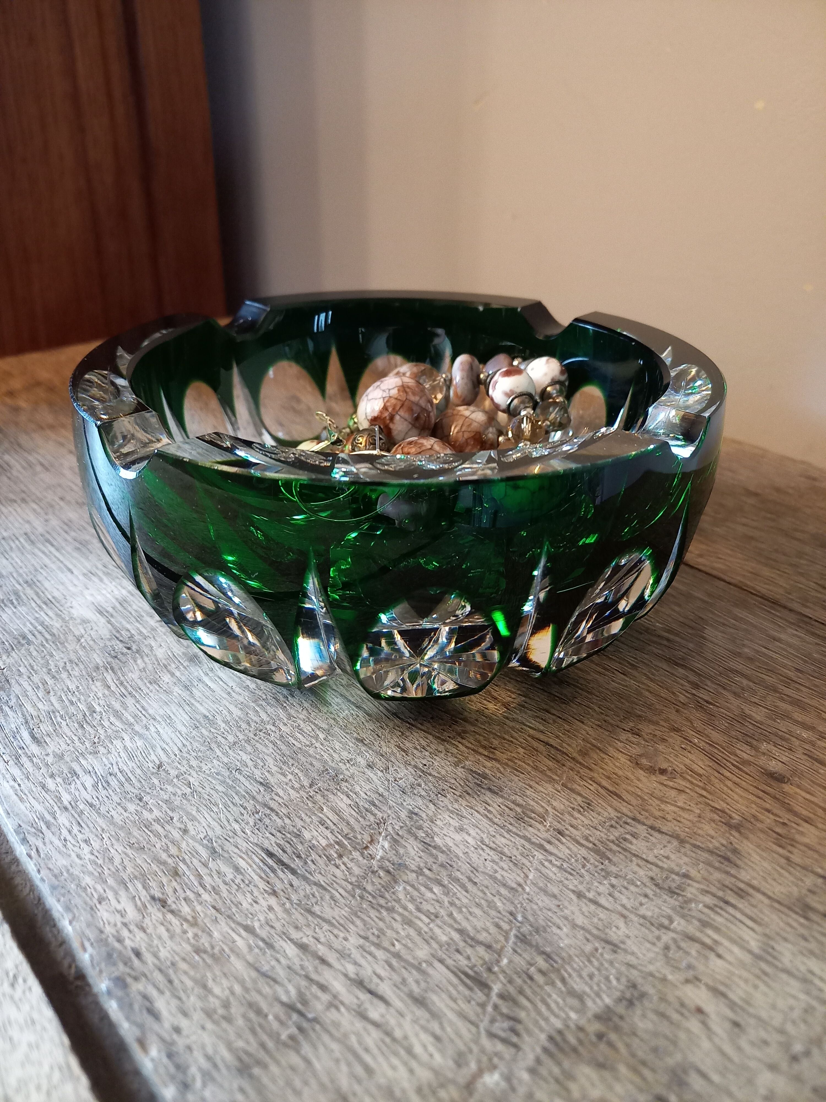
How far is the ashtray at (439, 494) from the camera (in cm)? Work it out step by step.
Edges: (78, 463), (718, 463)
Real span ≈ 17.9 cm
Span in pixels = 718 − 78 = 640 px
Focal length ≈ 800 px
Distance from the camera = focal length × real span ÷ span in pixels = 800 × 17.9 ÷ 640 = 22.4 cm
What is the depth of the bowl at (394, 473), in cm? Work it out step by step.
Edges: (77, 464), (716, 464)
Real span ≈ 17.9 cm
Span in pixels = 716 − 77 = 639 px
Distance from the camera = focal length × real span ÷ span in pixels = 800 × 17.9 ÷ 639 = 22.4 cm
